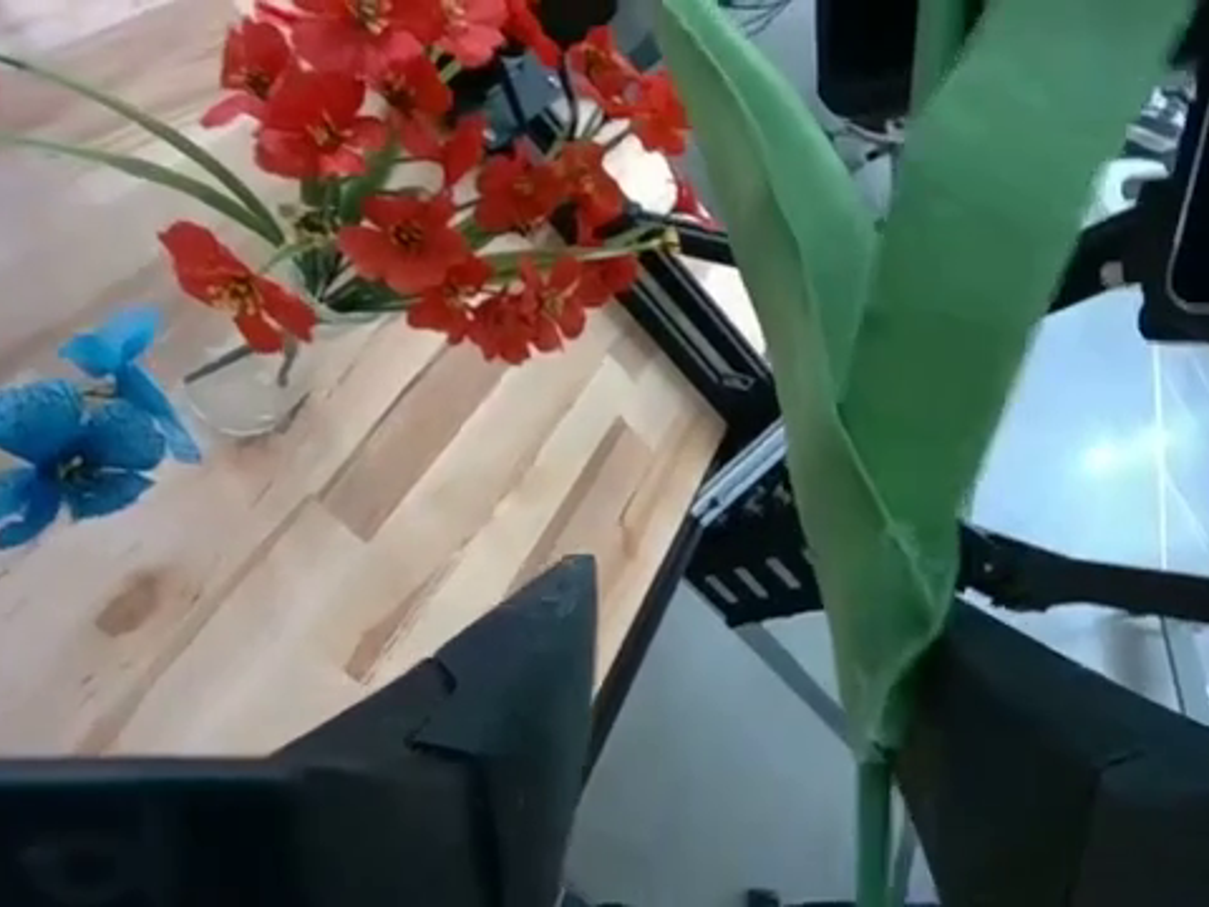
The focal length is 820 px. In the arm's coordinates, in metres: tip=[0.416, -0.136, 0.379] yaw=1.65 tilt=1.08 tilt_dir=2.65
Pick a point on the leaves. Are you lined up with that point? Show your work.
Leaves: pixel (880, 731)
Where the gripper would land if it went straight down: (73, 797)
Error right in the image ~ 0.005 m
Error up in the image ~ -0.017 m, after correcting for the viewing angle (in raw pixels, the point is above the landing spot)
Image right, in the arm's axes = (cos(yaw), sin(yaw)) = (cos(1.65), sin(1.65)) = (-0.079, 0.997)
Image up, in the arm's axes = (-sin(yaw), cos(yaw)) = (-0.997, -0.079)
Move = error right * image right + error up * image up = 0.005 * (-0.079, 0.997) + (-0.017) * (-0.997, -0.079) = (0.017, 0.006) m
New position = tip + move = (0.416, -0.136) + (0.017, 0.006) = (0.433, -0.130) m
Distance to move = sqrt(0.017**2 + 0.006**2) = 0.018 m
Lined up (within 0.02 m)? 0.018 < 0.02, so yes
